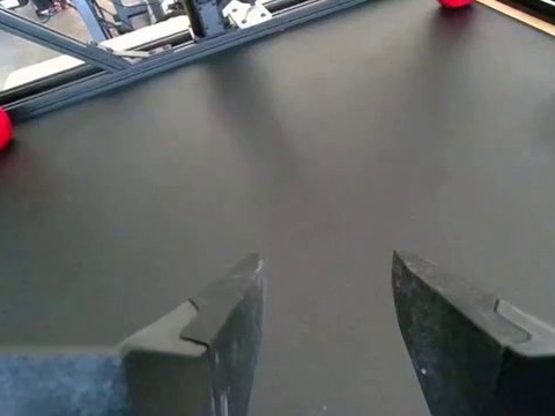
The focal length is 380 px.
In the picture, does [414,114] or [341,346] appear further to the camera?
[414,114]

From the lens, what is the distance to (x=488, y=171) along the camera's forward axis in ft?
0.999

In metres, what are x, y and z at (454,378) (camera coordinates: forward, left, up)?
(0.070, -0.034, -0.033)

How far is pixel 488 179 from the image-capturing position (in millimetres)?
299

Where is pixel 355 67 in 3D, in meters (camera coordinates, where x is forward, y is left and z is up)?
(0.451, -0.095, 0.171)

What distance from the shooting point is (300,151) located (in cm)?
36.9

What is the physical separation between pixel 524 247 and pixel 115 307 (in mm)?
304

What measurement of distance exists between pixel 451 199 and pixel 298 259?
13.2 cm

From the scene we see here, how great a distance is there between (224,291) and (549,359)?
57 millimetres

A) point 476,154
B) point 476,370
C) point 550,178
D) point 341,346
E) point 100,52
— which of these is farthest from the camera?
point 100,52

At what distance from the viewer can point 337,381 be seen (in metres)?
0.224

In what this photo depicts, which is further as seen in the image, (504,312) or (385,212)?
(385,212)

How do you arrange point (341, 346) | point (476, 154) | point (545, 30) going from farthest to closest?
point (545, 30) > point (476, 154) > point (341, 346)

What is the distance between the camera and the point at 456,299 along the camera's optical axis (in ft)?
0.233

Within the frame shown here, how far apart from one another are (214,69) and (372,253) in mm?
369

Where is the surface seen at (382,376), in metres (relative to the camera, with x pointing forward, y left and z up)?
(0.221, -0.063, -0.101)

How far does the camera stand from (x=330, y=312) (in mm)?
254

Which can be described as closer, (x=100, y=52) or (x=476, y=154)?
(x=476, y=154)

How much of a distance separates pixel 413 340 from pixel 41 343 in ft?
0.967

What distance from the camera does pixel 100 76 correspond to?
539mm

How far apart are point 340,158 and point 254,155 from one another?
0.087 meters

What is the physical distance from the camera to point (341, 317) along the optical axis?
24.9cm

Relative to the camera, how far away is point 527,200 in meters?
0.278
